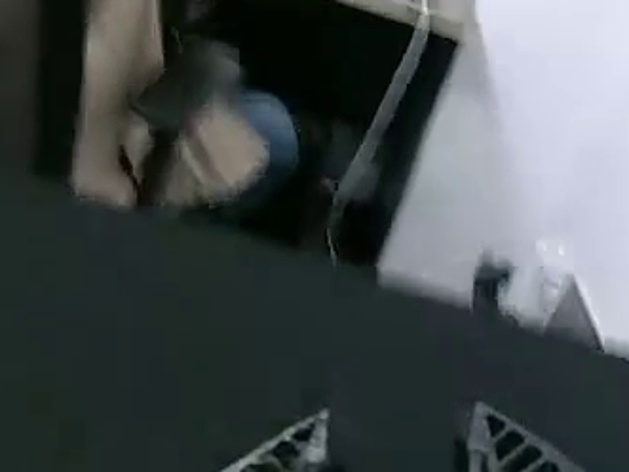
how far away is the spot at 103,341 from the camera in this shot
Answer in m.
Approx. 0.361 meters.
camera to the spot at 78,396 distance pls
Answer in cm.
Approx. 32.9 centimeters.
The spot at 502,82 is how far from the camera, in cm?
Approx. 141.4 centimeters.
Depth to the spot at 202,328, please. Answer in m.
Approx. 0.382 meters.
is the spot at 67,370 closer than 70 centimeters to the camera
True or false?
True.
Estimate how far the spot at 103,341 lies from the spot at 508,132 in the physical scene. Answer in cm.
Approx. 111.6 centimeters.
